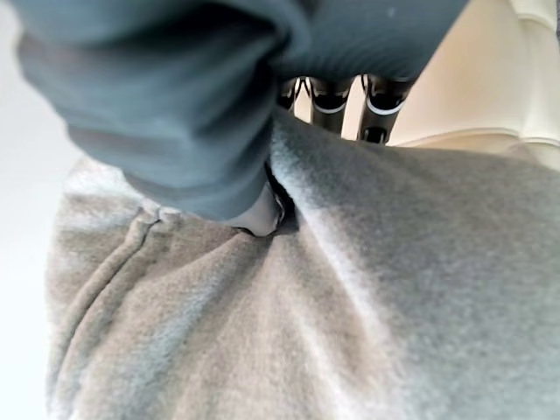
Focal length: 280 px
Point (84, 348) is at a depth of 8 centimeters.
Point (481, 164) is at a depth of 7 centimeters.
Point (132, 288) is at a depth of 9 centimeters.
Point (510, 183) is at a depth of 7 centimeters.
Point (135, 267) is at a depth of 10 centimeters.
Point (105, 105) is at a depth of 4 centimeters.
